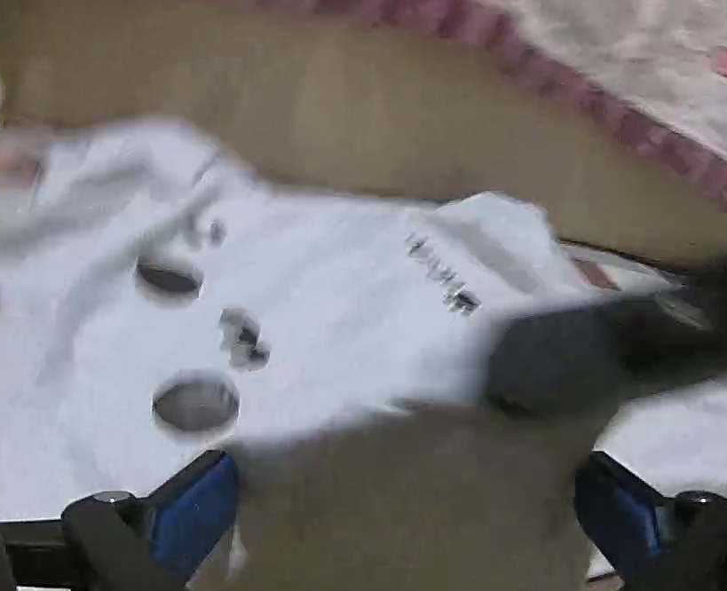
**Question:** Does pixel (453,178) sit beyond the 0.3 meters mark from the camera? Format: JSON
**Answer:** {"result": true}

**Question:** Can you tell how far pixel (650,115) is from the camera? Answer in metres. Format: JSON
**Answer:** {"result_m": 0.694}

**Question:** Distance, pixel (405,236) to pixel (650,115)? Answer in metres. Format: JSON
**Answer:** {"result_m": 0.321}

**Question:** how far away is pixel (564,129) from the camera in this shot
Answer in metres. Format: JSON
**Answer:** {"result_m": 0.717}

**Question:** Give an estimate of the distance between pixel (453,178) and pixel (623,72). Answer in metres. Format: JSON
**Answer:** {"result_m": 0.231}

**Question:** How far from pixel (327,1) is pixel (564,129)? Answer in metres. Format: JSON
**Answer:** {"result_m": 0.301}

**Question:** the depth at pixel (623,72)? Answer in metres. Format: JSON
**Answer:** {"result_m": 0.673}

